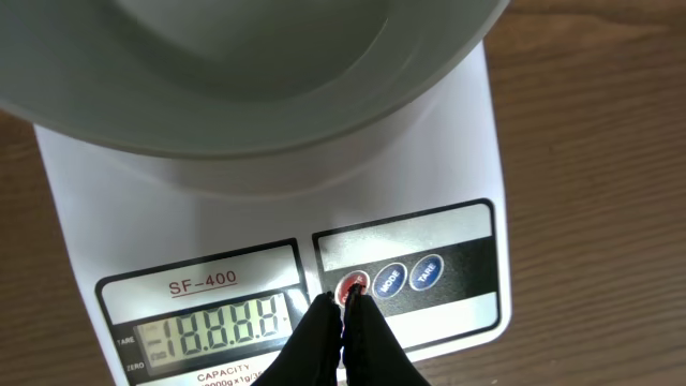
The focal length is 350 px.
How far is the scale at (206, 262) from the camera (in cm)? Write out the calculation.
Actual size ≈ 15.1 cm
Edges: (74, 272), (503, 192)
Size in the image = sqrt((503 - 74)^2 + (272 - 192)^2) = 436 px
Distance = focal length * actual size / size in the image = 350 * 15.1 / 436 = 12.1 cm
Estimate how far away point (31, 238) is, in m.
0.130
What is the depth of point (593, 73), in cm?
15.4
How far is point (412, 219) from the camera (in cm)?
12.6
